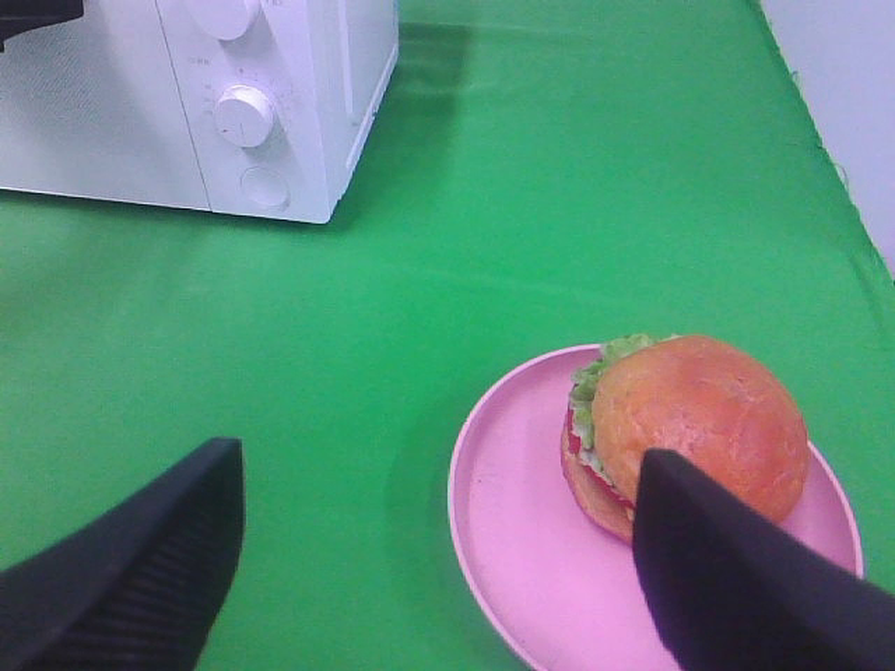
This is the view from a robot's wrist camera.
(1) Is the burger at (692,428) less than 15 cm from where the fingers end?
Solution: no
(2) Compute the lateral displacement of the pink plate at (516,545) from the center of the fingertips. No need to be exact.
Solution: 4 cm to the right
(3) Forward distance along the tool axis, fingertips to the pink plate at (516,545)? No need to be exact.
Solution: around 19 cm
